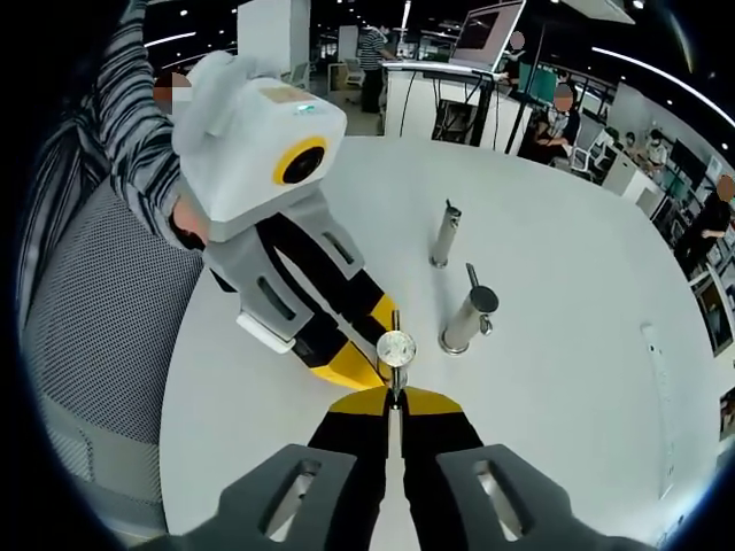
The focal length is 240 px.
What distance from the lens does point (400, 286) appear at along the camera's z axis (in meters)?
0.22

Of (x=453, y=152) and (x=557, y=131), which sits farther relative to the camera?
(x=557, y=131)

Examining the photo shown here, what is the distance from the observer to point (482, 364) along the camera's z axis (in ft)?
0.57

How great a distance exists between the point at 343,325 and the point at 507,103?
2.05 meters

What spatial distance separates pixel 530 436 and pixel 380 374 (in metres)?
0.14

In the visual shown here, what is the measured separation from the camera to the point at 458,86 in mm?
1311

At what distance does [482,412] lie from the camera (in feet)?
0.49

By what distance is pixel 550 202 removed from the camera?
1.109 feet

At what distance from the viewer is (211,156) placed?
2.58 inches

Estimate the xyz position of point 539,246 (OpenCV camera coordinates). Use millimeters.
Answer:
(202, -44, 264)

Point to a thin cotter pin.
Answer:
[395, 327]

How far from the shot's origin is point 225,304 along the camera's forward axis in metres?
0.19

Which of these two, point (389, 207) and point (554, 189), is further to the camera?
point (554, 189)

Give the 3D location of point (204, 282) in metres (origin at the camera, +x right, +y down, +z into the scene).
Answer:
(-0.186, 0.003, 0.206)

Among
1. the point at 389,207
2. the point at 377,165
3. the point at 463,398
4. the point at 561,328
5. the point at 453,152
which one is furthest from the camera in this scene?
the point at 453,152

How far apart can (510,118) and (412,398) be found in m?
2.11

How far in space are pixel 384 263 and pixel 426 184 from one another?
16.4cm

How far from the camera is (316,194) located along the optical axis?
14.4 centimetres
